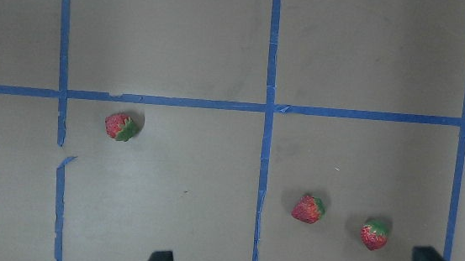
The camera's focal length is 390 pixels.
which way to nudge the arm for the strawberry at pixel x=309, y=211, left or right right
What's the along-axis gap between the gripper tips and the strawberry at pixel x=309, y=211 (cm)? Leave out the unit. 28.2
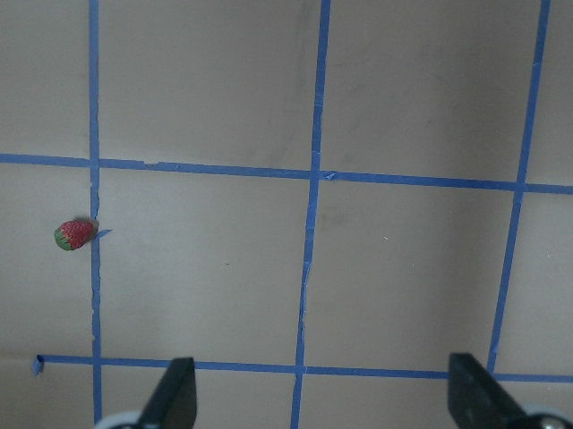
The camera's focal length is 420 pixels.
which way to nudge the arm for the strawberry, left or right left
What's the along-axis gap between the gripper tips and the strawberry (cm)? Leave out the unit. 28.4
